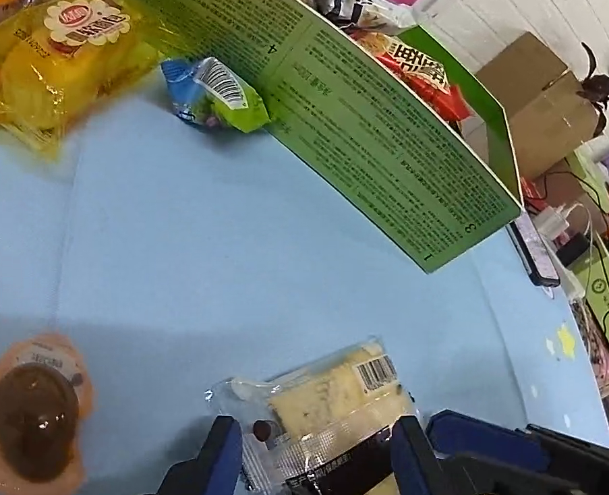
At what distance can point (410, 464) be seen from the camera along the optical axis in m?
0.090

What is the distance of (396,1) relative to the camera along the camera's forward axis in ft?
1.678

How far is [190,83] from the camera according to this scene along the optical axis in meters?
0.175

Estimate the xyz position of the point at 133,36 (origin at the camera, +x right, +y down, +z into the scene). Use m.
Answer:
(-0.072, -0.093, 0.150)

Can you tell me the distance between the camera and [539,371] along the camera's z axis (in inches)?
10.49

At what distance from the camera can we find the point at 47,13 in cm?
12.0

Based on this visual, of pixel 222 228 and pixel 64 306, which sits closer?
pixel 64 306

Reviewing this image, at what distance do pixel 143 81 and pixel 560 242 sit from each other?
0.795m

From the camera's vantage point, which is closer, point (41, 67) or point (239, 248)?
point (41, 67)

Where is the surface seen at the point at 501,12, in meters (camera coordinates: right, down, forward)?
(0.376, -0.487, 0.666)

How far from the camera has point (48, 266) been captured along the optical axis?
0.114 m

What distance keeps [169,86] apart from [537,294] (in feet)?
1.112

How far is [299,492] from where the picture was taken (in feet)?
0.377

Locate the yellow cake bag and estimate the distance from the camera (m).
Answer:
[59,54], 0.119 m

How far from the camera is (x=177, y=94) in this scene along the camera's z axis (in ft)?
0.577

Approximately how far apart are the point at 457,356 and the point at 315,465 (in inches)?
4.76

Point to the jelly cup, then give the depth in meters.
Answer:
[35,419], 0.083 meters

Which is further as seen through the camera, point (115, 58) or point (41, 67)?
point (115, 58)

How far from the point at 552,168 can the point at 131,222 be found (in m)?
0.988
